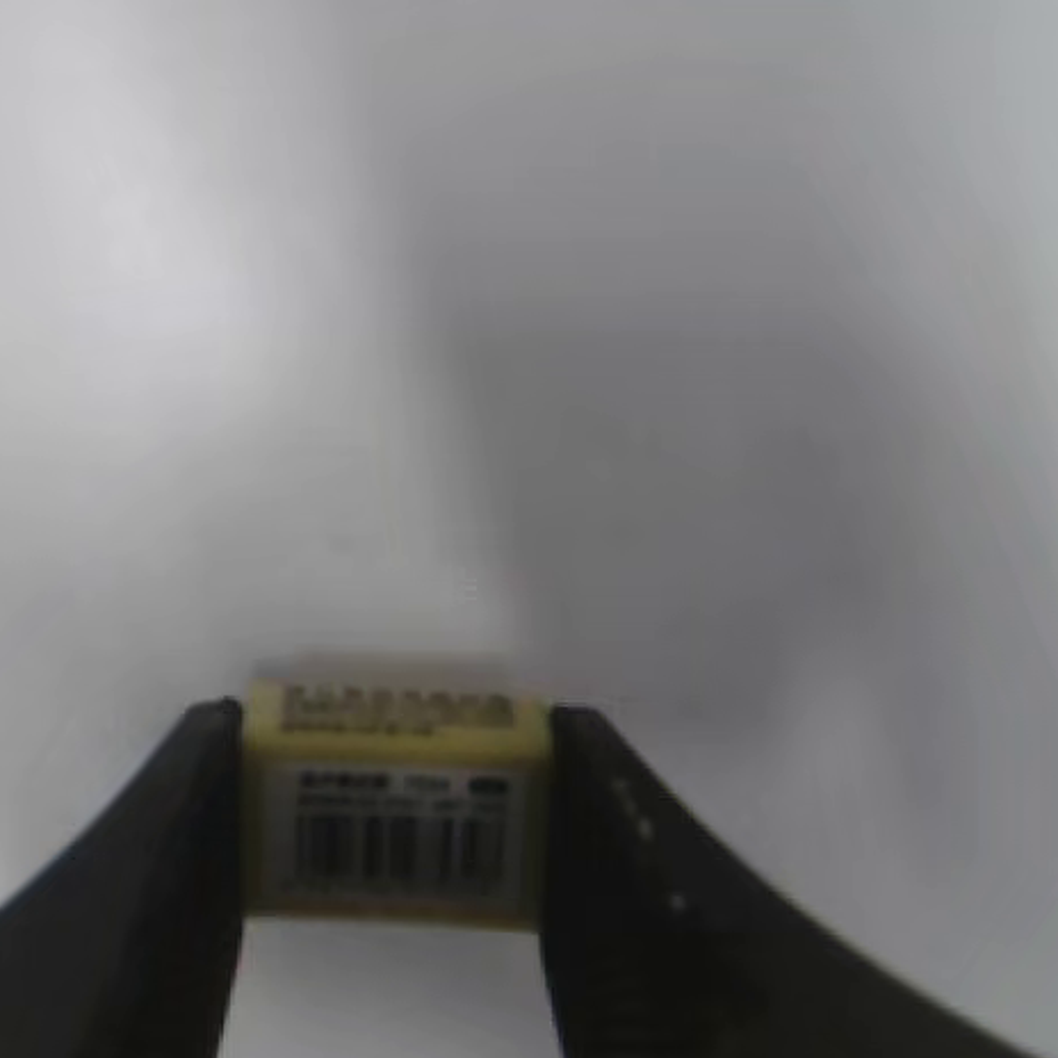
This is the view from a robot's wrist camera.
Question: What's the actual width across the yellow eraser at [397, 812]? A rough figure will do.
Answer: Just about 3 cm.

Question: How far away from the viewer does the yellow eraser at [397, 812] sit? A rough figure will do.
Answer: Somewhere near 11 cm.

